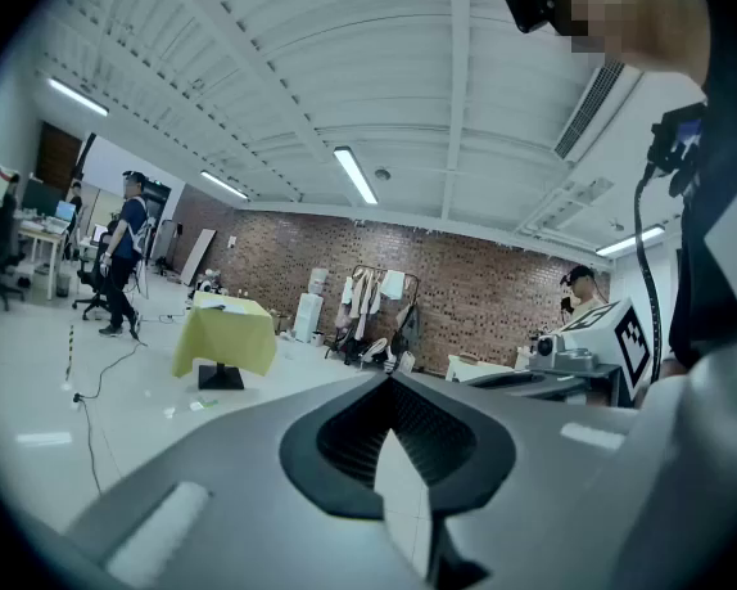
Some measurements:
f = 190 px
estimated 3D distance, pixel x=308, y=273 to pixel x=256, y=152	243 centimetres
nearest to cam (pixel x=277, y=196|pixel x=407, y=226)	pixel x=407, y=226
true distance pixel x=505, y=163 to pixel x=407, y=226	189 centimetres
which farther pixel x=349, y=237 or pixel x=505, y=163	pixel x=349, y=237
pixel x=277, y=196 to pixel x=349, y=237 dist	243 centimetres
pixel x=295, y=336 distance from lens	338 centimetres
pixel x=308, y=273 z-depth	380 centimetres
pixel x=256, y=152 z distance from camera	260 centimetres
